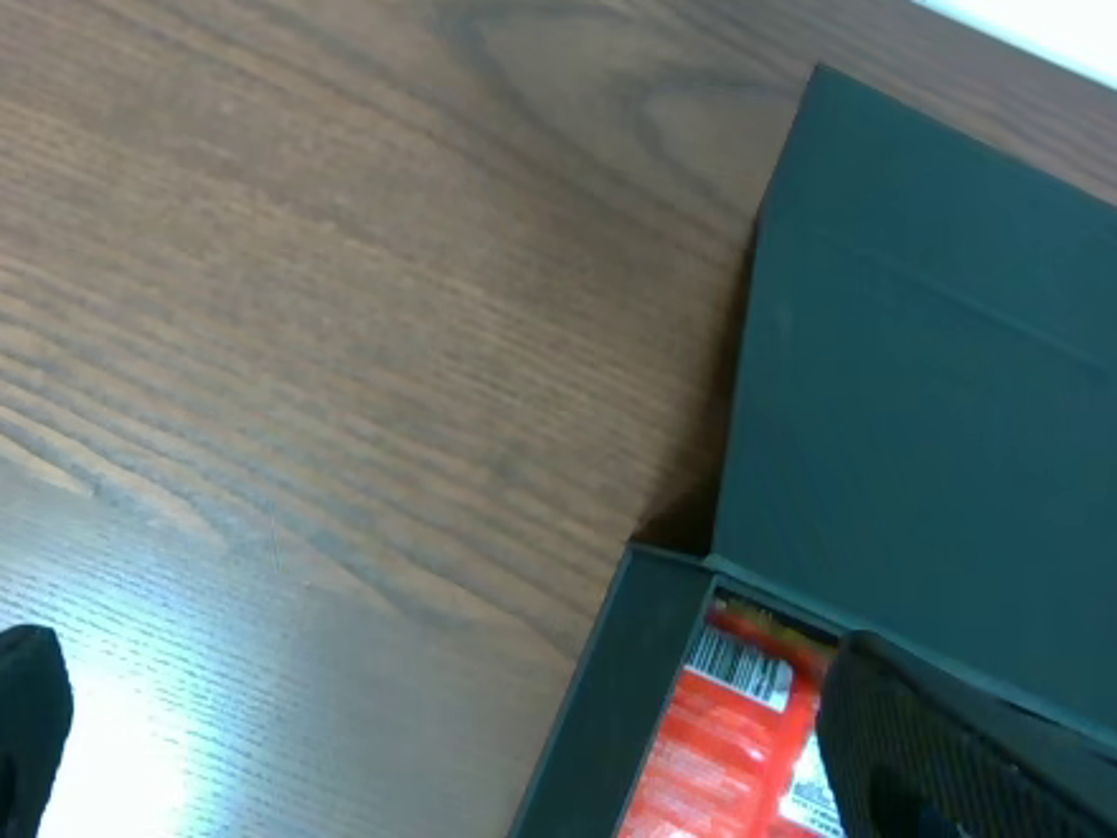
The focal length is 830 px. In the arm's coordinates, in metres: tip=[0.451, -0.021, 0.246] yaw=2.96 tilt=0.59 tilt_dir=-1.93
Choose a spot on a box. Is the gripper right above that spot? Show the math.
Box: at (935, 516)
Where the gripper would land: (361, 533)
Offset right in the image ≈ 0.219 m
Offset up in the image ≈ 0.011 m
Image right, in the arm's axes = (cos(yaw), sin(yaw)) = (cos(2.96), sin(2.96)) = (-0.984, 0.181)
Image up, in the arm's axes = (-sin(yaw), cos(yaw)) = (-0.181, -0.984)
Move = offset right * image right + offset up * image up = 0.219 * (-0.984, 0.181) + 0.011 * (-0.181, -0.984) = (-0.217, 0.029) m
New position = tip + move = (0.451, -0.021) + (-0.217, 0.029) = (0.234, 0.008) m
Length of the move = sqrt((-0.217)^2 + 0.029^2) = 0.219 m
Lined up (within 0.02 m)? 0.219 >= 0.02, so no
